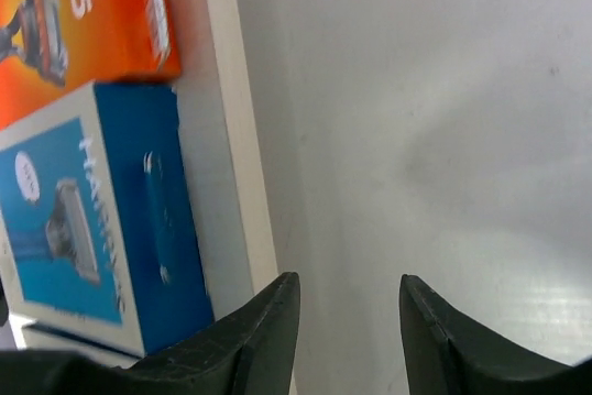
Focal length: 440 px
[request] With columns numbered from the left edge, is the column shift that would bring the orange box at (84, 20) to the centre negative or positive?
[reply] positive
[request] Is the pixel column number of the orange box at (84, 20) higher than that of the image's centre column?
[reply] no
